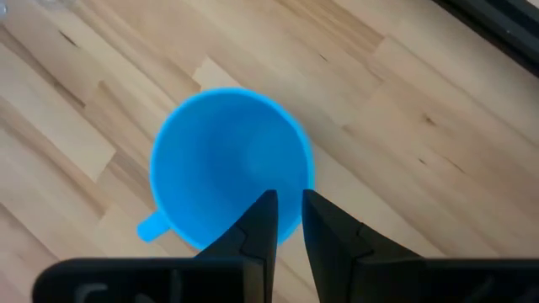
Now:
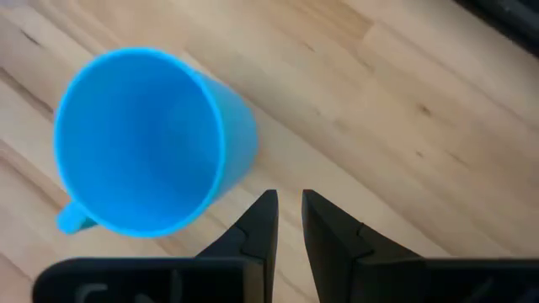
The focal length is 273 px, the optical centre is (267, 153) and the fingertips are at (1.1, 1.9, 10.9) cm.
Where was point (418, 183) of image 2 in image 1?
[420, 189]
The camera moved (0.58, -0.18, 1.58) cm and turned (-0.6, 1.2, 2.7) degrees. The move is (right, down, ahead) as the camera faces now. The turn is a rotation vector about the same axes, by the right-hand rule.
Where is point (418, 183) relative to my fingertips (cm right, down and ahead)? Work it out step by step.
Same point in image 1: (420, 189)
Lens distortion: small
Without the rotation = (420, 189) rotated by (0.6, -1.2, -2.7) degrees = (414, 179)
Parallax in x = 414 - 418 = -4 px, too small to triangulate
Depth ~ 19.0 cm
Right of the camera = (x - centre x) * depth / focal length = (418 - 267) * 19.0 / 273 = 10.5 cm
Down from the camera = (y - centre y) * depth / focal length = (183 - 153) * 19.0 / 273 = 2.1 cm
Offset = (right, down, depth) - fingertips = (10.5, 2.1, 19.0) - (1.1, 1.9, 10.9) = (9.4, 0.2, 8.1) cm
Between the fingers? no
